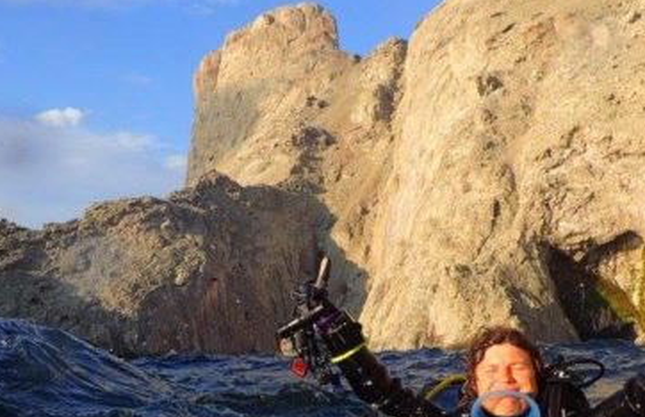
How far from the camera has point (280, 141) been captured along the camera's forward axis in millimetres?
42135

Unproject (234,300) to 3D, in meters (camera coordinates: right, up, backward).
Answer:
(-3.41, -3.53, -30.76)

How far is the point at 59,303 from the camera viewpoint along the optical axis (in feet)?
86.1

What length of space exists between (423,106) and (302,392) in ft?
95.4

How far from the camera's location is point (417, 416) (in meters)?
5.54

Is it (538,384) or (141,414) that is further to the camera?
(538,384)

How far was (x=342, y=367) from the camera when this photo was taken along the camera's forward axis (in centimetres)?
548

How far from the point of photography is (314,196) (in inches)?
1511

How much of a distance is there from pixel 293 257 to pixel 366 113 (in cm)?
1122

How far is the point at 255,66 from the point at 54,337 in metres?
51.7

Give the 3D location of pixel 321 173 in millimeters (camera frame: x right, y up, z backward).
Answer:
(-100, 1661, -39968)

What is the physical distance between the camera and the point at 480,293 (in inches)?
895

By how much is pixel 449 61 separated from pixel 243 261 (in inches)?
444

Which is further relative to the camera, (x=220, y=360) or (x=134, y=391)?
(x=220, y=360)

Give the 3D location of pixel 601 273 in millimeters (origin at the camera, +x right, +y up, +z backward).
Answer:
(8083, -1945, -24369)

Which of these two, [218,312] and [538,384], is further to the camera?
[218,312]

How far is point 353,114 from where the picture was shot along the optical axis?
43.5m

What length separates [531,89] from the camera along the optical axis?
28582 millimetres

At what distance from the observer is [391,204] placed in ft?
113

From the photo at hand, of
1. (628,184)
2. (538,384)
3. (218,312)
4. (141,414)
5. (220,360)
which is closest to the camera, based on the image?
(141,414)

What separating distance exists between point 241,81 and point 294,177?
21.1 meters

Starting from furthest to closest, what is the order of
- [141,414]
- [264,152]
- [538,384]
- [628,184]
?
[264,152]
[628,184]
[538,384]
[141,414]

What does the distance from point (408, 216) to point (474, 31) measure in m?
7.39
